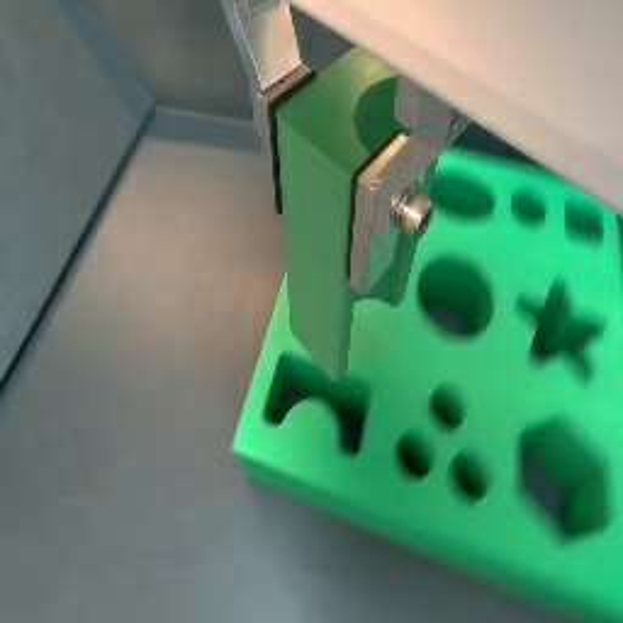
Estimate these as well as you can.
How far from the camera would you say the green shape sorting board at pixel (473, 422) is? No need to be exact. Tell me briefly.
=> Looks like 23cm.
